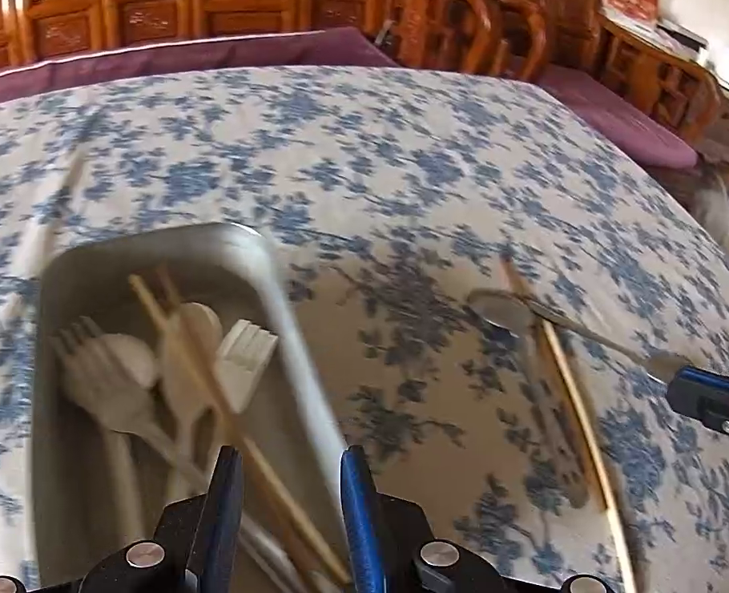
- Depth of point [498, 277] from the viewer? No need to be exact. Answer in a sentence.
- Measured from the camera, point [498, 277] is 36 cm away.
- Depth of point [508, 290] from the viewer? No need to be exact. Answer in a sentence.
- Measured from the camera, point [508, 290] is 35 cm away.
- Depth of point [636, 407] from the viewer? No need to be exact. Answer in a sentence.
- Measured from the camera, point [636, 407] is 29 cm away.
